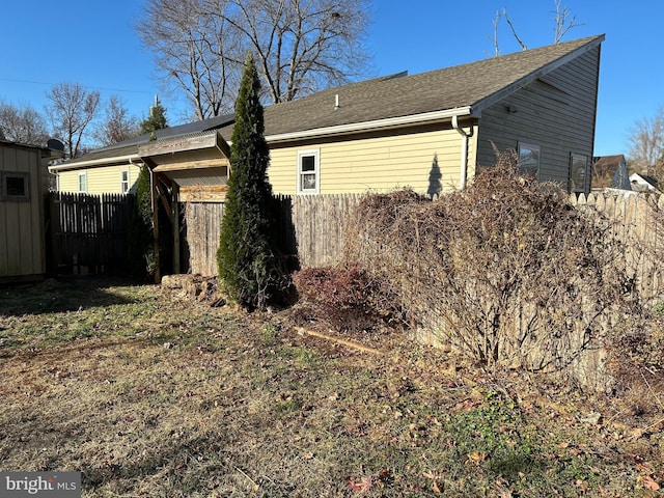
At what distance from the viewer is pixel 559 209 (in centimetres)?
372

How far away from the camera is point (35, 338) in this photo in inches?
218

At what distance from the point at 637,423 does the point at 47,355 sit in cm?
558

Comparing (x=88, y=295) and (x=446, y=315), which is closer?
(x=446, y=315)

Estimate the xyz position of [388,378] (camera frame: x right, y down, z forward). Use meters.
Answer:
(0.53, 1.22, 4.28)

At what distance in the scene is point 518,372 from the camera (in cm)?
414

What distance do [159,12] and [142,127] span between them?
8.02 m

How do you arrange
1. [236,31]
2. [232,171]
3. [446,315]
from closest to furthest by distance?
[446,315], [232,171], [236,31]

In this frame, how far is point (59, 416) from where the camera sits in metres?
3.48

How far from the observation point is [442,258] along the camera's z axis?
13.7 ft

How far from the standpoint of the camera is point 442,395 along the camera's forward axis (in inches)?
152

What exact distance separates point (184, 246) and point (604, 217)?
795cm

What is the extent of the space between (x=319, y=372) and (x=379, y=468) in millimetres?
1675

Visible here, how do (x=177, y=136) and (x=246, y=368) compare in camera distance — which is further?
(x=177, y=136)

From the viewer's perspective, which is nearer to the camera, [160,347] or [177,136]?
[160,347]

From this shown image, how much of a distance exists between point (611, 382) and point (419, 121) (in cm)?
606

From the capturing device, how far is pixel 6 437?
3.15m

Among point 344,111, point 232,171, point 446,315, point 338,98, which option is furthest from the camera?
point 338,98

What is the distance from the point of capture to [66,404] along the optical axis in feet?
12.2

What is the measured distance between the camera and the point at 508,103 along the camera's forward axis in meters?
9.32

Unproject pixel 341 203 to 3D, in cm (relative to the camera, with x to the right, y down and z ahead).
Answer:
(14, -64, 641)

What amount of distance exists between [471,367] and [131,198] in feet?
31.1

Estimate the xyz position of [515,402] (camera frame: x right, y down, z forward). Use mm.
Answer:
(1504, 1257, 3719)
